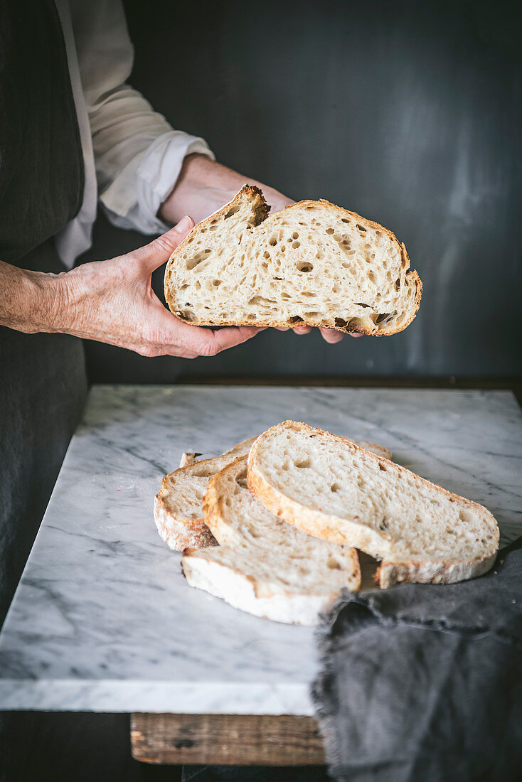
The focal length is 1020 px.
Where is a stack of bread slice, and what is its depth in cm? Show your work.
Location: (314, 524)
Endpoints: (155, 515), (498, 531)
Apparent size = √((498 − 155)² + (531 − 515)²) = 343 px
True size ≈ 26.3 cm
Depth = focal length × true size / apparent size = 1020 × 26.3 / 343 = 78.2 cm
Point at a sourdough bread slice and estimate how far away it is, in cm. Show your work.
Location: (291, 270)
Endpoints: (169, 260), (420, 281)
Apparent size = √((420 − 169)² + (281 − 260)²) = 252 px
True size ≈ 21.4 cm
Depth = focal length × true size / apparent size = 1020 × 21.4 / 252 = 86.6 cm
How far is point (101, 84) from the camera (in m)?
1.033
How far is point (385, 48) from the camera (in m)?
1.099
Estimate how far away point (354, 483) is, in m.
0.804
